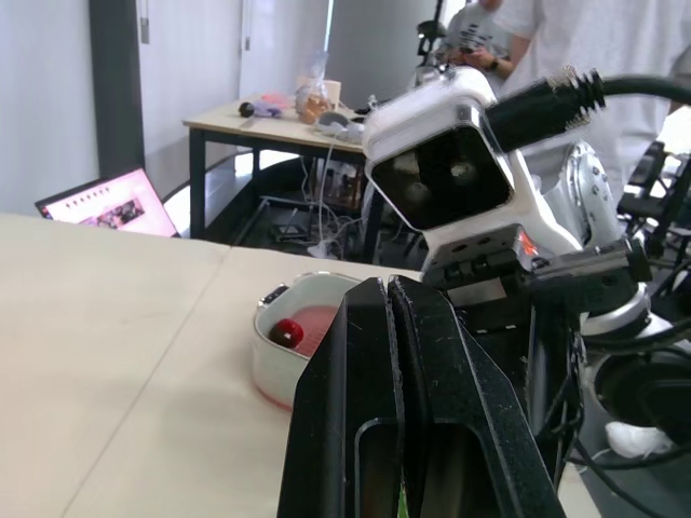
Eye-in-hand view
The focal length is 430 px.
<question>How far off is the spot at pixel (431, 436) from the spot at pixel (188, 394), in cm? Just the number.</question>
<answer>37.2</answer>
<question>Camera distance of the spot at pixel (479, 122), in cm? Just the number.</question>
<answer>13.3</answer>
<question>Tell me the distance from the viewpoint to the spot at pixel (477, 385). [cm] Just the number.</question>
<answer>6.2</answer>
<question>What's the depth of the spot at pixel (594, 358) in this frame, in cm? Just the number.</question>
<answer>28.1</answer>
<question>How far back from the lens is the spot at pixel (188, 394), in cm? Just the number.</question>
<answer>38.2</answer>
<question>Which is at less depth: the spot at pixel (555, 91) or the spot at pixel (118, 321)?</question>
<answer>spot at pixel (555, 91)</answer>
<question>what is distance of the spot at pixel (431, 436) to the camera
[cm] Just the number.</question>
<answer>5.9</answer>
